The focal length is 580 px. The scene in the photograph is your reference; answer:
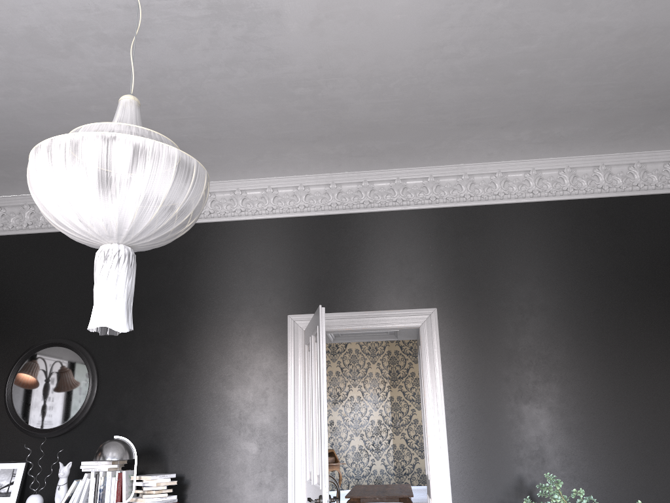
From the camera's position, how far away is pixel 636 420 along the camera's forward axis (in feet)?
16.1

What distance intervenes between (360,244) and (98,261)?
337 centimetres

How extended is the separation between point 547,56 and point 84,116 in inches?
139

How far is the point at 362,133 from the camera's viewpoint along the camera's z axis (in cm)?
500

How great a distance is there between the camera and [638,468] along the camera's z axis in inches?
189

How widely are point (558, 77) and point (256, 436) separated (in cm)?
386

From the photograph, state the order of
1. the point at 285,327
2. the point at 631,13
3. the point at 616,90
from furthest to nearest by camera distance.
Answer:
the point at 285,327 > the point at 616,90 > the point at 631,13

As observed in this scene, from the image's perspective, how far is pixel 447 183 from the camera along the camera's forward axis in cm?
562

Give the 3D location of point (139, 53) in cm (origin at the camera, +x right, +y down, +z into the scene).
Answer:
(-131, -141, 389)

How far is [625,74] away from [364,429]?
10623 millimetres

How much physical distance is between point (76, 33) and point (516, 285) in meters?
4.06

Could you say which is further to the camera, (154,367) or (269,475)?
(154,367)

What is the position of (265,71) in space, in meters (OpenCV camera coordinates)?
(-0.49, -1.36, 4.12)

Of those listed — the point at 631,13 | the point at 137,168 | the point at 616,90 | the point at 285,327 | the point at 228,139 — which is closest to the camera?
the point at 137,168

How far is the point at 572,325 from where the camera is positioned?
17.0 ft

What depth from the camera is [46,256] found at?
5.93m

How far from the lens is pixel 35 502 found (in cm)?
488

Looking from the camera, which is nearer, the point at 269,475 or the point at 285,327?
the point at 269,475

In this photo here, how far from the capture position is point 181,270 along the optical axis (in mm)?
5729

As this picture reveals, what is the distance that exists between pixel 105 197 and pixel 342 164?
11.2 ft

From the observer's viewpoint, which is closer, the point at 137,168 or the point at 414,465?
the point at 137,168

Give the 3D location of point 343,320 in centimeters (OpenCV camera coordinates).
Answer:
(8, 54, 541)

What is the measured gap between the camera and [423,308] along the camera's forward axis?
5.37 m
